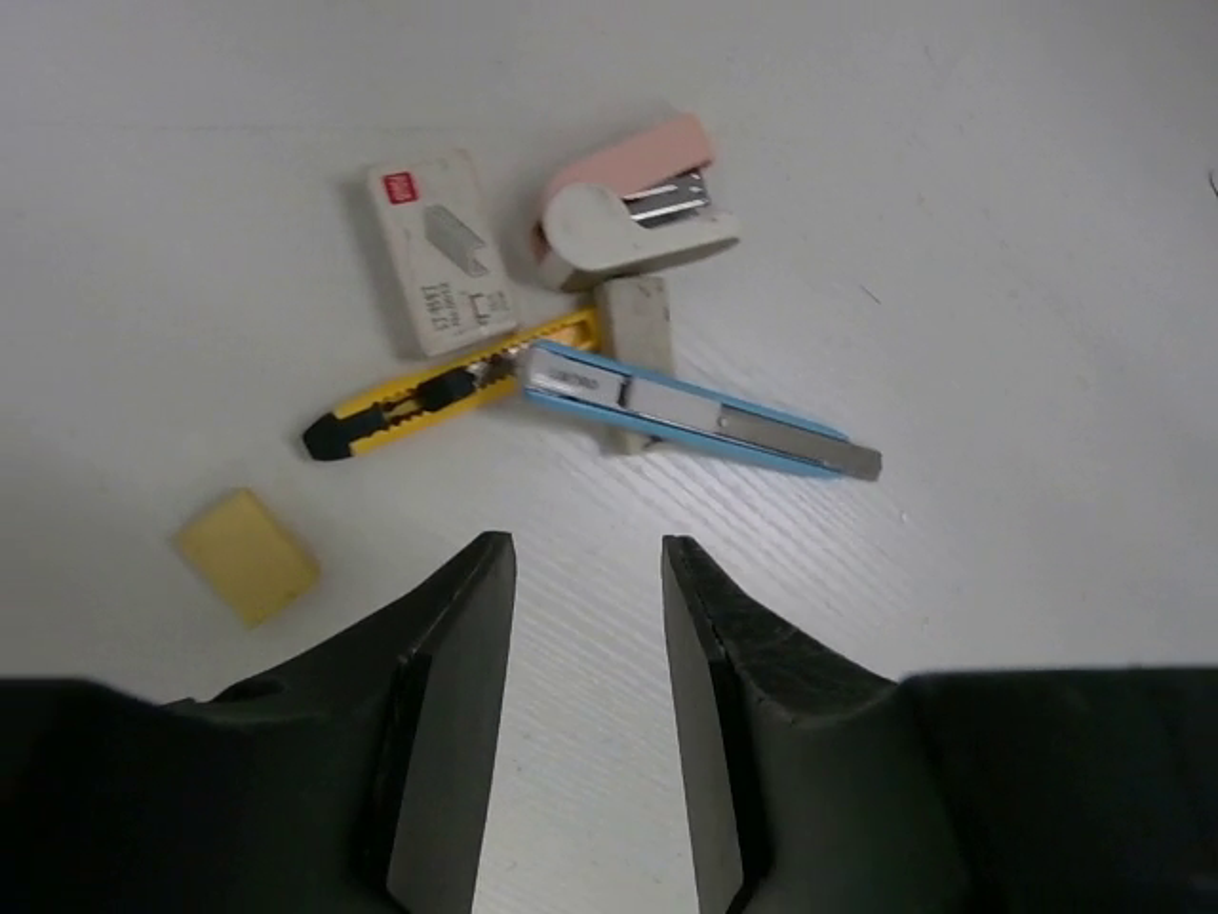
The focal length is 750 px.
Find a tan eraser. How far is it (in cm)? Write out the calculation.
Position in the image: (235, 543)
Endpoints: (206, 510), (290, 601)
Apparent size = √((290 - 206)² + (601 - 510)²) = 124 px
True size ≈ 3.2 cm
Depth = focal length · true size / apparent size = 750 · 3.2 / 124 = 19.4 cm
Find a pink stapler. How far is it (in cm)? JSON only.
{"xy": [628, 210], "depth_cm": 22.0}
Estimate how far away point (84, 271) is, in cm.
19.6
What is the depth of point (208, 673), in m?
0.204
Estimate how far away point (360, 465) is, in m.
0.217
